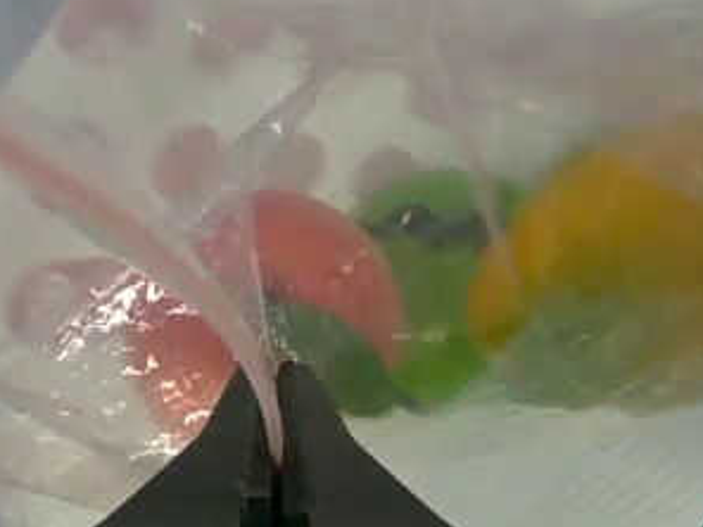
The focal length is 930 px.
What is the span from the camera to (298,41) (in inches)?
16.36

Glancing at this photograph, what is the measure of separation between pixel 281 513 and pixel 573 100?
0.903 ft

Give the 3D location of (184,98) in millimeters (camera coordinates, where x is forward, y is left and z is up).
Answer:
(447, 82, 80)

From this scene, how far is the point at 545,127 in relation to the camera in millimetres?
335

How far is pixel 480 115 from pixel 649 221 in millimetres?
82

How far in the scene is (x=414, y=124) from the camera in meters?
0.378

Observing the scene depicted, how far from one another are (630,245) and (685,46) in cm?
8.3

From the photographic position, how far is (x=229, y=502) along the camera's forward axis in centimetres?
8.7

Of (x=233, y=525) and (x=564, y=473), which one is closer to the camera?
(x=233, y=525)

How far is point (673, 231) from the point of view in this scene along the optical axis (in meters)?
0.304

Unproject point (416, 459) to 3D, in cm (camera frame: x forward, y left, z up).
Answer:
(37.4, -2.5, -7.8)

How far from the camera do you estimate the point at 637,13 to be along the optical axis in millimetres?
350

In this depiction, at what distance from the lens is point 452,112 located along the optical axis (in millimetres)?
365

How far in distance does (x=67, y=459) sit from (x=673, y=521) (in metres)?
0.294

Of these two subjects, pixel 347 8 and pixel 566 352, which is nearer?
pixel 566 352

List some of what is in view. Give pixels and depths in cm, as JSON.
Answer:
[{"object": "orange mango", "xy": [623, 248], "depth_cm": 30.7}]

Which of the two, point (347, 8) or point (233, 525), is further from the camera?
point (347, 8)

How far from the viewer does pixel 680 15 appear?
1.122 feet
